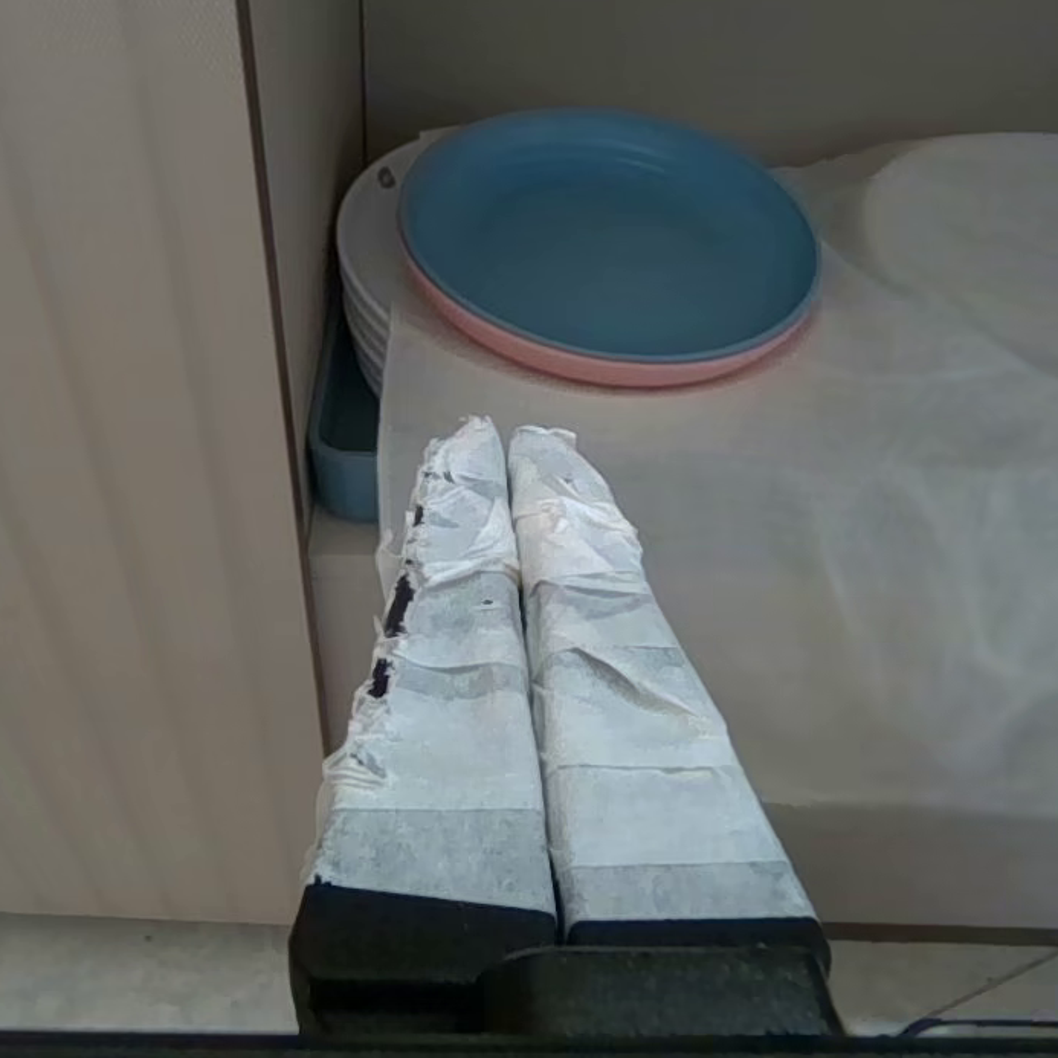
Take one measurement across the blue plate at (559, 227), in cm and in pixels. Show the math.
Real size ≈ 18.8 cm
Edges: (402, 205), (819, 265)
Size in pixels = √((819 - 402)² + (265 - 205)²) = 421 px
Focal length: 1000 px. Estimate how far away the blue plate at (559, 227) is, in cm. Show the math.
Distance from the camera = focal length · real size / size in pixels = 1000 · 18.8 / 421 = 44.7 cm
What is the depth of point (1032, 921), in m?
0.649
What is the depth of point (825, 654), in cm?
43.8
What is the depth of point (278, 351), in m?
0.324
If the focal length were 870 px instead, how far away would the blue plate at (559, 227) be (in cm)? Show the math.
Distance from the camera = focal length · real size / size in pixels = 870 · 18.8 / 421 = 38.9 cm
